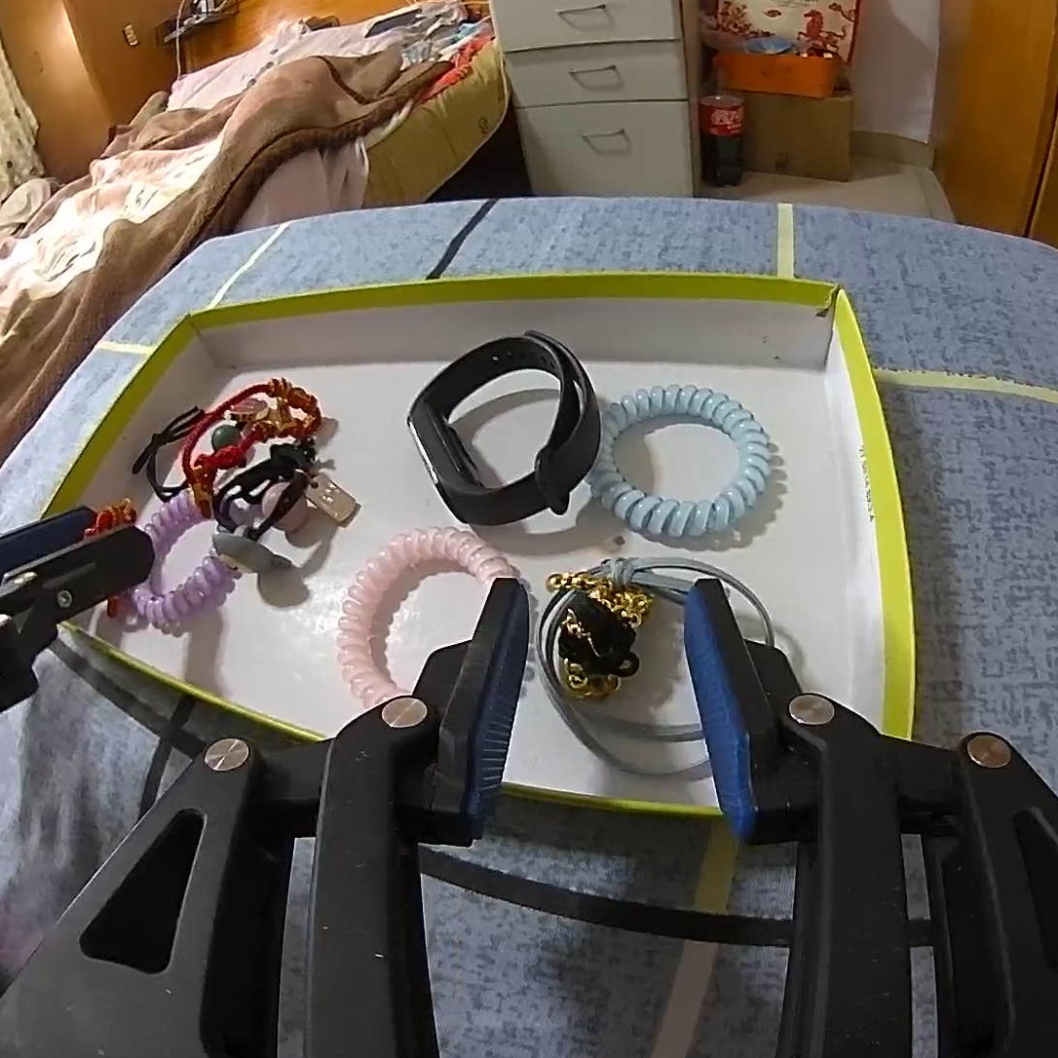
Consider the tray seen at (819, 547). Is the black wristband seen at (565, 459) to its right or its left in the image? left
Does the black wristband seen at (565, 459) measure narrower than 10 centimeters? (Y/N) Y
